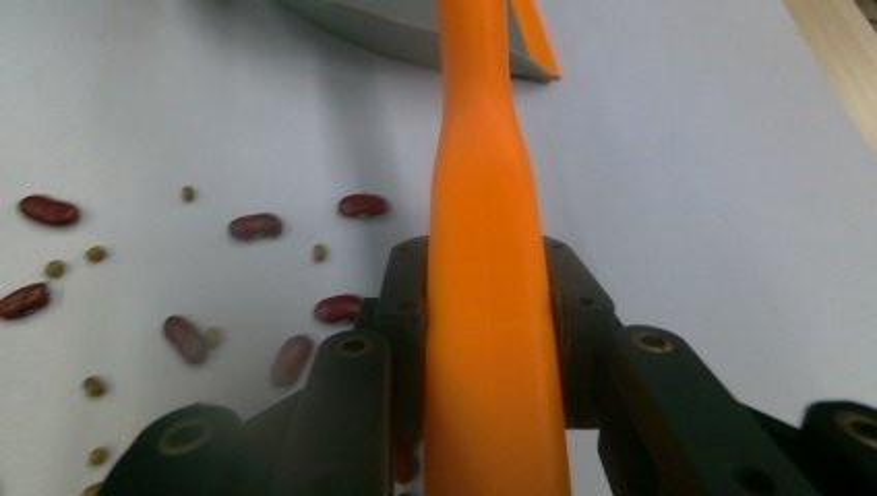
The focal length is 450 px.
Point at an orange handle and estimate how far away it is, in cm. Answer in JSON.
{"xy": [495, 447], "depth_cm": 6.7}
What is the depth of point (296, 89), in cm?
17.1
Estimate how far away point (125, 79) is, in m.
0.160
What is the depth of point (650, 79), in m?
0.207
